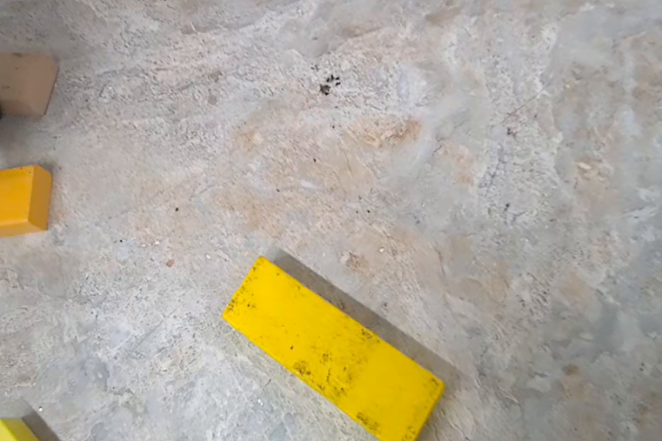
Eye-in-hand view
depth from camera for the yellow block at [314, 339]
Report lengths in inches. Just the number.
9.4
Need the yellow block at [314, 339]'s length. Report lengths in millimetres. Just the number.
90
